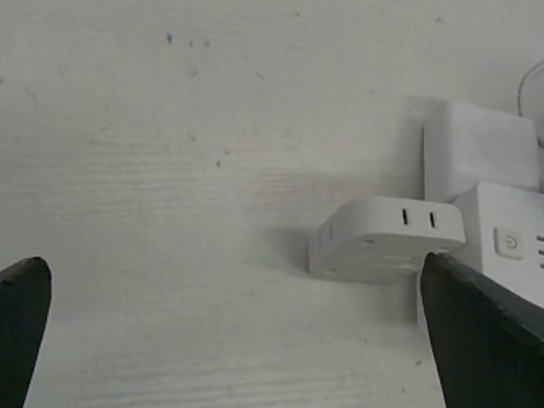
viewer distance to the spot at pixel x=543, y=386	8.6 cm.
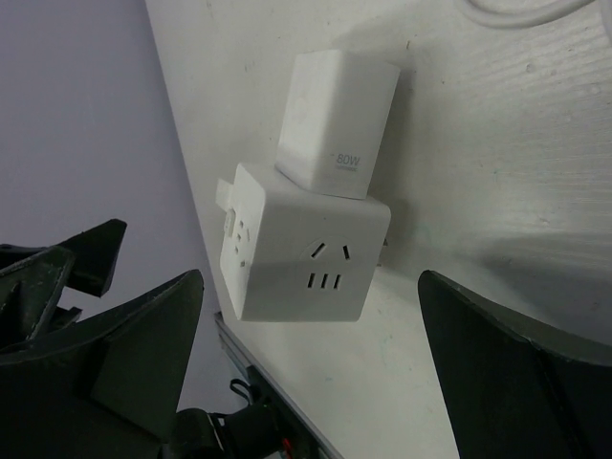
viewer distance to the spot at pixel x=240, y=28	29.6 cm.
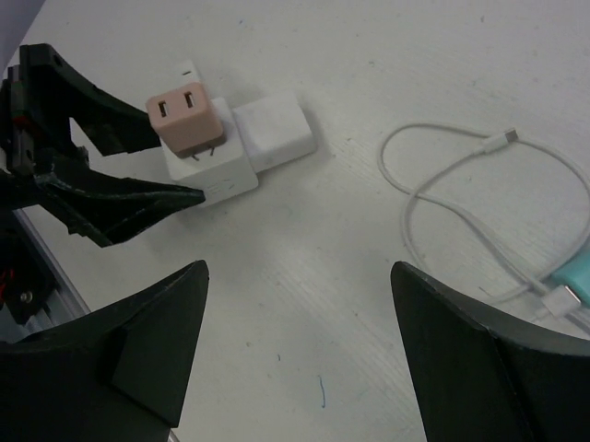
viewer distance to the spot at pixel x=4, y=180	21.4 cm.
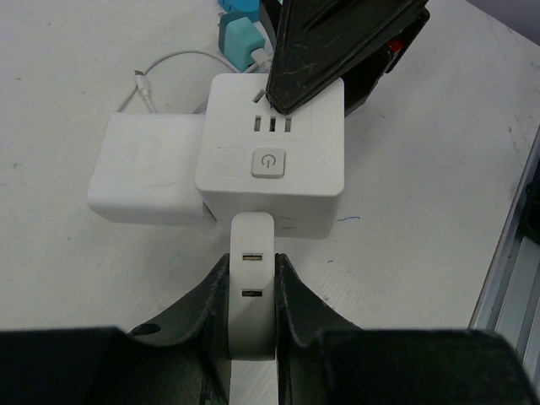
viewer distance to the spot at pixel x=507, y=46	47.0 cm.
